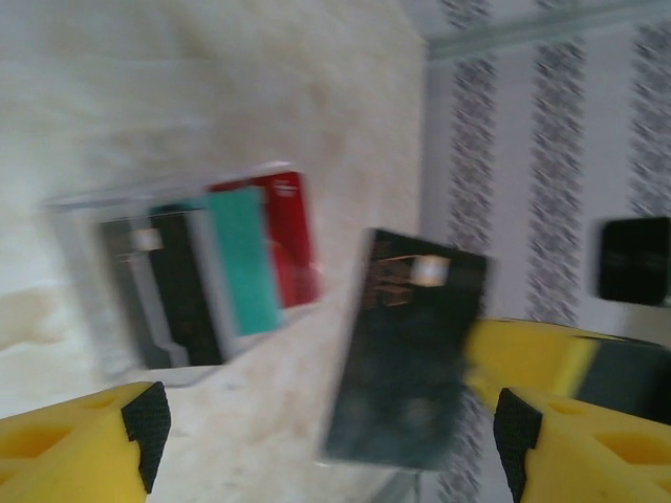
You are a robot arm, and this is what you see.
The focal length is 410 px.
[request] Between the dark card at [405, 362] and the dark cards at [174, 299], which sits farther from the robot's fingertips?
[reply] The dark cards
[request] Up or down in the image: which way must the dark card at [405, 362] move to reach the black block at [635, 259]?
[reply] Up
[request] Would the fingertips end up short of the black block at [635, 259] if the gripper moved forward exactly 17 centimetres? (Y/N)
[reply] N
